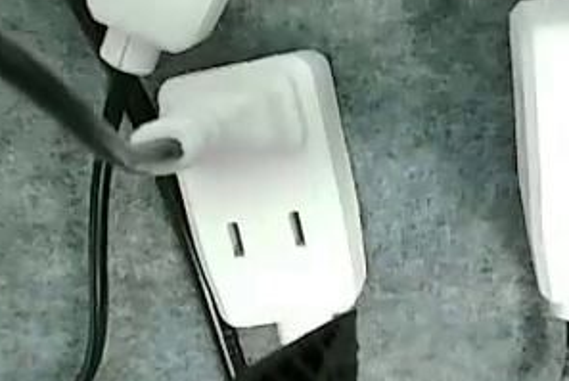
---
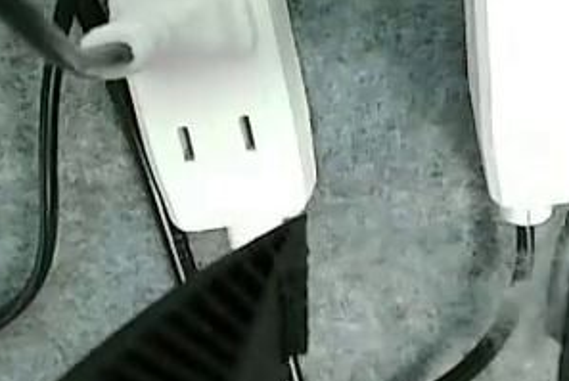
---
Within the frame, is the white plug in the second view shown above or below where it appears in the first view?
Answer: above
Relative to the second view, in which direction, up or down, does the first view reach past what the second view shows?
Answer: up
